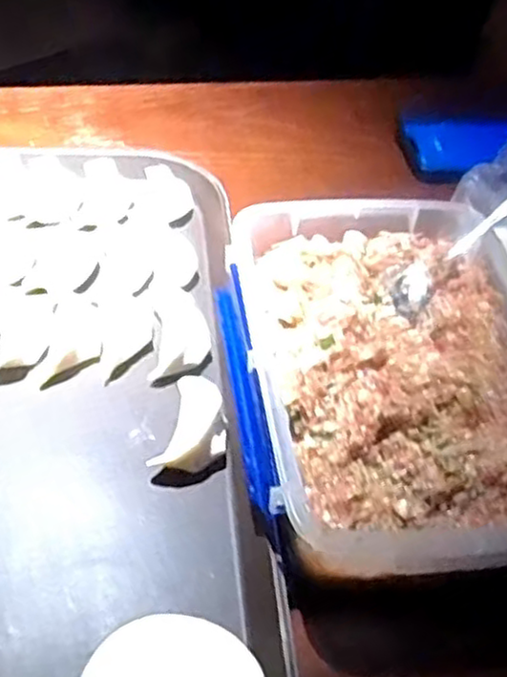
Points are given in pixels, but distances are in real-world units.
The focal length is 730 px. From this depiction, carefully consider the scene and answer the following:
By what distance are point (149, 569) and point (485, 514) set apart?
0.178 meters

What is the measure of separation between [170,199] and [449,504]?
1.122ft

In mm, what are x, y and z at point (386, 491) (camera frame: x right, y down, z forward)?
(70, 80, 376)

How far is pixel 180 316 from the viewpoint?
0.488 meters

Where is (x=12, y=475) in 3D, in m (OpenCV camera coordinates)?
(-0.138, 0.078, 0.410)

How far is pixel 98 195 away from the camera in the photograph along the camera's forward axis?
1.921ft

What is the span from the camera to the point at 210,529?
0.396 meters

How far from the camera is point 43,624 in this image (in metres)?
0.354

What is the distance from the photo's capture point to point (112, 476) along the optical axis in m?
0.416

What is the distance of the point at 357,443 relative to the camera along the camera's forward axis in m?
0.378

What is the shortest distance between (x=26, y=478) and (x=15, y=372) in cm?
7.8

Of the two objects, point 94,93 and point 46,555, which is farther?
point 94,93

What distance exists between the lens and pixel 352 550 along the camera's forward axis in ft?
1.046

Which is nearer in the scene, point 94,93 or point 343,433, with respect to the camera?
point 343,433

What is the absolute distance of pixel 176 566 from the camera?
0.382 meters

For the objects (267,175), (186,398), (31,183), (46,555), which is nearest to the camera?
(46,555)

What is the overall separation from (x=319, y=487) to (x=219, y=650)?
97mm

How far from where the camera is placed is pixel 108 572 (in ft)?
1.240

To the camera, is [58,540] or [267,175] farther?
[267,175]

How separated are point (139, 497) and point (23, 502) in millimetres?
65

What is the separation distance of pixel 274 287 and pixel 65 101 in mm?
350

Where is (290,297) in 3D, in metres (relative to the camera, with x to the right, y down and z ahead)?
(0.023, -0.024, 0.448)

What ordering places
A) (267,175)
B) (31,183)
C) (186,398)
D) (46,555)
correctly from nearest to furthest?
(46,555)
(186,398)
(31,183)
(267,175)
